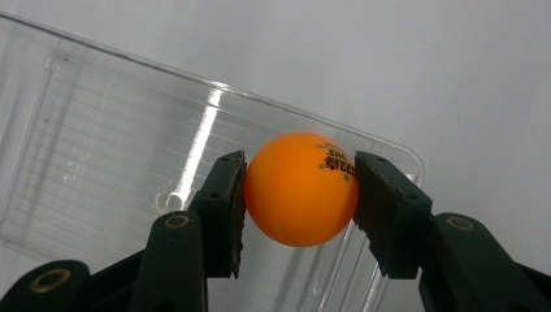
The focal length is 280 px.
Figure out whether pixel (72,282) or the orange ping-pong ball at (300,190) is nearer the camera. pixel (72,282)
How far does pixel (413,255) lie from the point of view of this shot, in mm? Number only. 70
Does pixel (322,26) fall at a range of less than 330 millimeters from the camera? Yes
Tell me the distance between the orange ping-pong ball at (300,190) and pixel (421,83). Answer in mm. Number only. 158
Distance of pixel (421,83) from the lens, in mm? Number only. 190
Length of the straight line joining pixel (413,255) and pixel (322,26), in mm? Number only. 173
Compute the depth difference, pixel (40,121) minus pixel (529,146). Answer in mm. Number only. 37
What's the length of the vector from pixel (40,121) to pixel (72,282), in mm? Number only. 230
